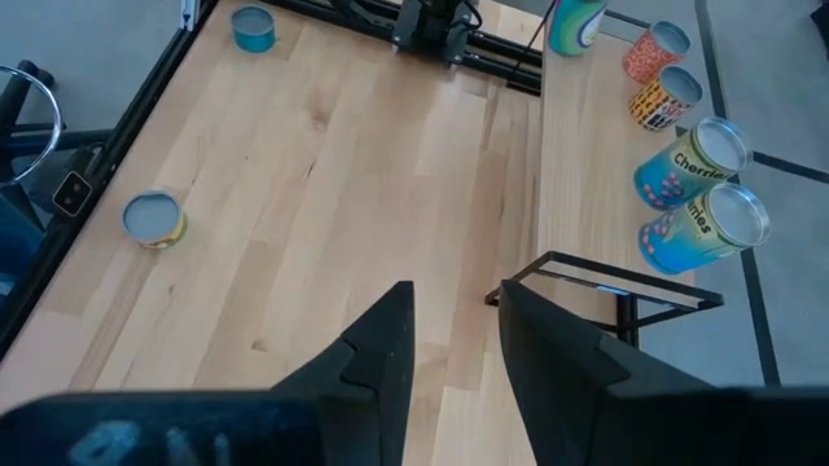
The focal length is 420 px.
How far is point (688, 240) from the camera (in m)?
0.420
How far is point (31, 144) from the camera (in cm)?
122.1
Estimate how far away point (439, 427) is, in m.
0.495
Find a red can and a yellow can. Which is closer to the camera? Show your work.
Red can: pixel (661, 47), depth: about 54.6 cm
Yellow can: pixel (153, 218), depth: about 49.4 cm
Depths: 49.4 < 54.6
Answer: yellow can
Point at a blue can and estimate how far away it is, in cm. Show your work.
Position in the image: (251, 20)
Edges: (233, 33), (274, 24)
Apparent size = sqrt((274 - 233)^2 + (33 - 24)^2) = 42 px
Actual size: about 6.2 cm
Distance from the camera = focal length * actual size / apparent size = 420 * 6.2 / 42 = 62.0 cm
